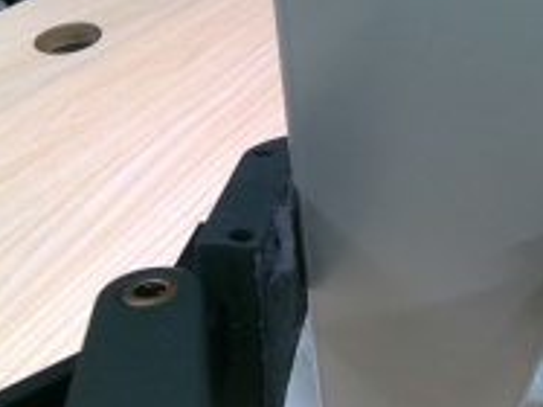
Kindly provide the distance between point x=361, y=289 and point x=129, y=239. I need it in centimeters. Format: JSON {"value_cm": 26.1}
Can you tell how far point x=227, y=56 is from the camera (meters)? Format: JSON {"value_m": 0.470}
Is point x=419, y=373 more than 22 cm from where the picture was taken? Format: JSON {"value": false}
